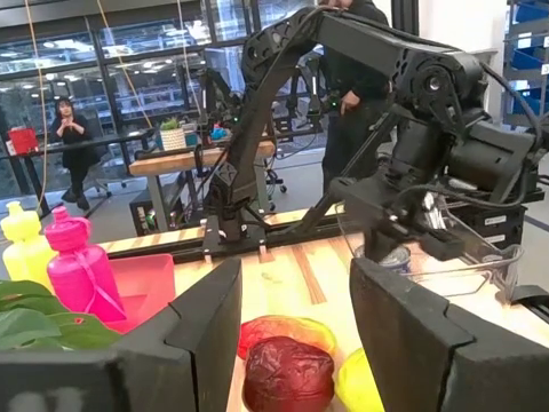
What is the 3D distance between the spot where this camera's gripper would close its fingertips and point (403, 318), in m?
0.040

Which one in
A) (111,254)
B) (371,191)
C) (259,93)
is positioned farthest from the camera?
(111,254)

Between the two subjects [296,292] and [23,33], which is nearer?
[296,292]

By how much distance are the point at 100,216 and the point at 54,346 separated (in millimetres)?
3899

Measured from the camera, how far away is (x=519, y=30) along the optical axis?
12.068 feet

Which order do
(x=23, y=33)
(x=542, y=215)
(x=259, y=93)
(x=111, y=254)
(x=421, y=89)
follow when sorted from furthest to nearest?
(x=23, y=33) → (x=542, y=215) → (x=111, y=254) → (x=259, y=93) → (x=421, y=89)

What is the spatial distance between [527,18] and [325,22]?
4.303 meters

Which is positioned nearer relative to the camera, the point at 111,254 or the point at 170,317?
the point at 170,317

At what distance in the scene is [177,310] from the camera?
71mm

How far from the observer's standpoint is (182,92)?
4.024m

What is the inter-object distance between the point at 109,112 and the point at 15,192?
1.522 m

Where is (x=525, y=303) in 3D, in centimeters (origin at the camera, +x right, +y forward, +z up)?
(32.0, 47.4, -12.5)

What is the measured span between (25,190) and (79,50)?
5.459ft

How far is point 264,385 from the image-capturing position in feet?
1.098

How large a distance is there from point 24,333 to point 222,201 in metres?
0.521

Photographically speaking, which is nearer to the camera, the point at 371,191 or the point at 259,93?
the point at 371,191

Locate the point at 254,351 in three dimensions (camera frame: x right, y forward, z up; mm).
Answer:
(-20, 359, -142)

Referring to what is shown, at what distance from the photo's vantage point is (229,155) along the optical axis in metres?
0.655

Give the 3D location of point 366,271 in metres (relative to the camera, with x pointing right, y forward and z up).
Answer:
(0.023, 0.095, -0.017)

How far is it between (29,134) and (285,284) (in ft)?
13.969

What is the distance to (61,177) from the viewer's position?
4.014m

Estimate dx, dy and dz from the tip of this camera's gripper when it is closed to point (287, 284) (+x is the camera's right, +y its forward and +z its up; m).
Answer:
(0.013, 0.489, -0.106)

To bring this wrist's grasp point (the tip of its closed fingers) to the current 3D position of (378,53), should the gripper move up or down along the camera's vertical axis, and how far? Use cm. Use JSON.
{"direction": "up", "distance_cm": 19.3}

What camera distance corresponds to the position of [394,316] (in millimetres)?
78

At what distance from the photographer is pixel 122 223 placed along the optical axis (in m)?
3.401

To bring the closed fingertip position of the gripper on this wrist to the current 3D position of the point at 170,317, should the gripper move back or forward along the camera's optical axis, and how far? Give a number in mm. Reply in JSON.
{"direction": "back", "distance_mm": 42}

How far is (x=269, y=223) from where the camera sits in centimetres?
83.1
